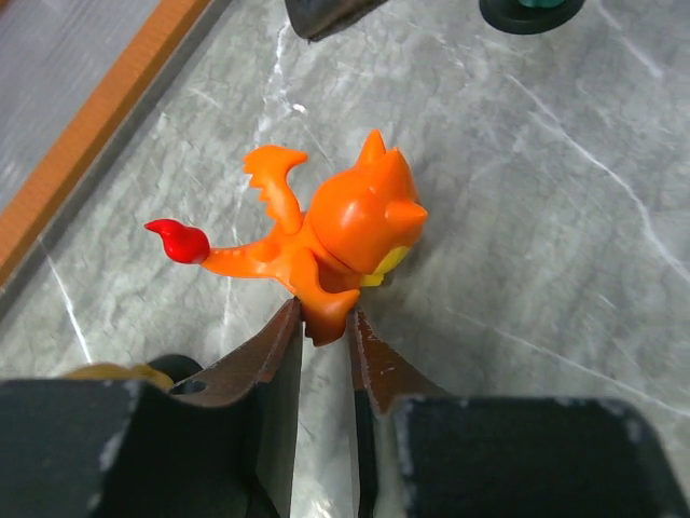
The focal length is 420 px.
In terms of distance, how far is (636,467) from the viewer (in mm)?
30

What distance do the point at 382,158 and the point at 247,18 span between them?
166mm

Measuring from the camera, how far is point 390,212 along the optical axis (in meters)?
0.137

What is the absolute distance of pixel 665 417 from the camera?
0.133 m

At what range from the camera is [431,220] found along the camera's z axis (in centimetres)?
17.5

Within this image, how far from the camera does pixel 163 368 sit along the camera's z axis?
0.600 ft

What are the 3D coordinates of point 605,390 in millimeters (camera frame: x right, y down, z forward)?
(88, 43, 140)

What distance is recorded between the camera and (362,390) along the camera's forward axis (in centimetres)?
7.5

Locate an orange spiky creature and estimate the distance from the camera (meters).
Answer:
(345, 227), 0.140 meters

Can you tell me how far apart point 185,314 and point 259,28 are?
0.166 metres

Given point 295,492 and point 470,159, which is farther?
point 470,159

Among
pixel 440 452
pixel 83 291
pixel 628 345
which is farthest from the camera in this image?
pixel 83 291

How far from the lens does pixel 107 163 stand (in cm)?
23.6

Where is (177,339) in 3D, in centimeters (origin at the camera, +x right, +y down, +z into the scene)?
(-7.5, 3.5, 19.0)

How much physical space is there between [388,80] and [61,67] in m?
0.227

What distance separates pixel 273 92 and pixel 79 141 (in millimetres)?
103

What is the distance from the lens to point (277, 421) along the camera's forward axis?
0.090 m

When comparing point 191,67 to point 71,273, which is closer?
point 71,273
